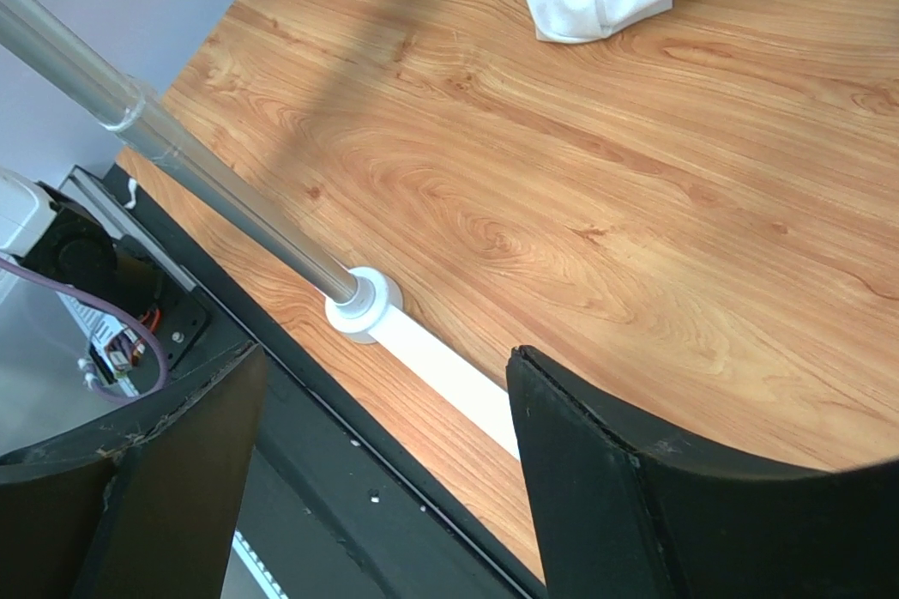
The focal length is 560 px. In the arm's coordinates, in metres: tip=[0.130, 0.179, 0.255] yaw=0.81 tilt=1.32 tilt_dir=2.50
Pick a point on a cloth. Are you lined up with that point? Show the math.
Cloth: at (582, 9)
Going straight down, the gripper lands at: (557, 454)
Error right in the picture ≈ 0.068 m
Error up in the picture ≈ 0.319 m
Picture right, in the arm's axes = (cos(yaw), sin(yaw)) = (cos(0.81), sin(0.81)) = (0.689, 0.724)
Picture up, in the arm's axes = (-sin(yaw), cos(yaw)) = (-0.724, 0.689)
Move = error right × picture right + error up × picture up = 0.068 × (0.689, 0.724) + 0.319 × (-0.724, 0.689) = (-0.184, 0.269) m
Goal = tip + move = (0.130, 0.179) + (-0.184, 0.269) = (-0.054, 0.448) m
Distance to move = √((-0.184)² + 0.269²) = 0.326 m
Lined up (within 0.02 m)? 0.326 ≥ 0.02, so no
